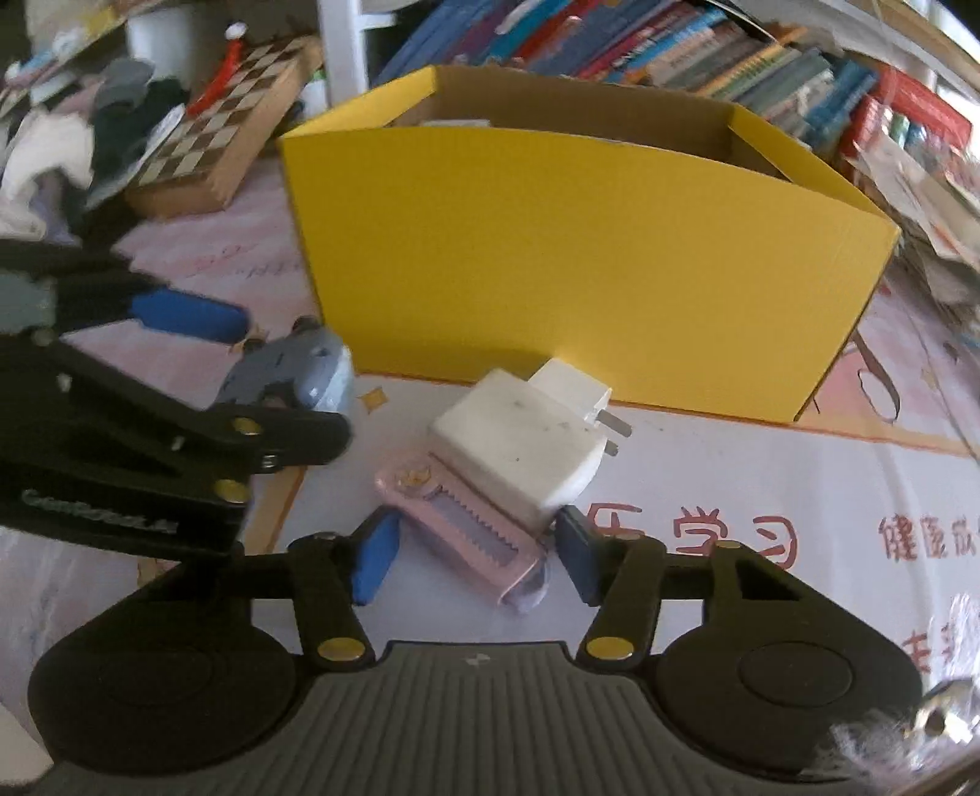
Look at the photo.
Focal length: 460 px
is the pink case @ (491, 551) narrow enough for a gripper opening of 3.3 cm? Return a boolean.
true
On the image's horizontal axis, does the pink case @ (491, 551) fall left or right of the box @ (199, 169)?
right
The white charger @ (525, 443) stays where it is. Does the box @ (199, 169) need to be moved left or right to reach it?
right
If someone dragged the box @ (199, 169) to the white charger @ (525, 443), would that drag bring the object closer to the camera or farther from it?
closer
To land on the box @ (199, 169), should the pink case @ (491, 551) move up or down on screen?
up
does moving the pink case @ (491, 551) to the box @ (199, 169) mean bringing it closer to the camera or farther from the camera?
farther
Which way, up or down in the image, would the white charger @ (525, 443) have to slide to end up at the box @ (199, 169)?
up
